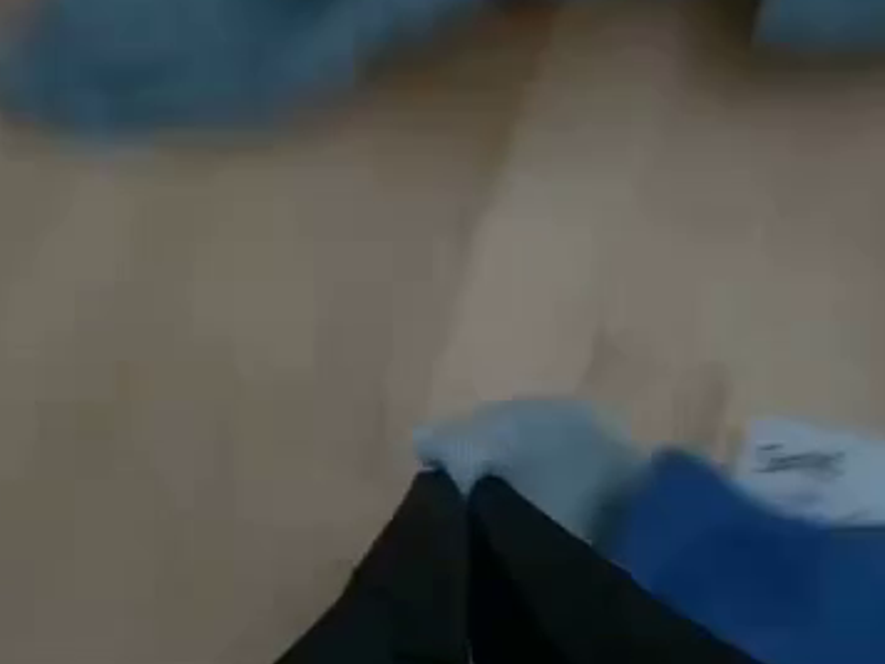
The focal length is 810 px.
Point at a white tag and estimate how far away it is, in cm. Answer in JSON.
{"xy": [826, 473], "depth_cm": 22.2}
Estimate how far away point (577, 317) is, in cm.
23.2
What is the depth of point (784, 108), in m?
0.248
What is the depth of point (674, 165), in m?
0.243
